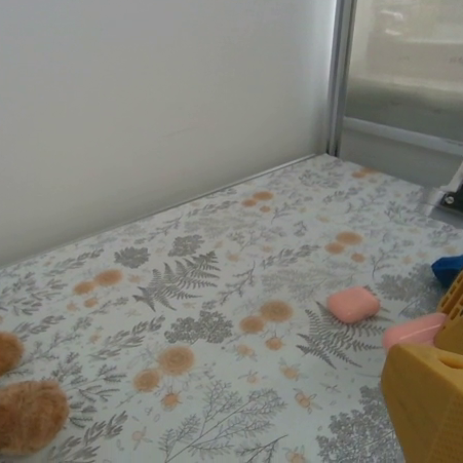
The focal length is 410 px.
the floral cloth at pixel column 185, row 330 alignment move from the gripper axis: 0.4 centimeters right, then 27.5 centimeters down
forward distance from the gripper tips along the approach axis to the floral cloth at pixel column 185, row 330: 32.9 centimeters
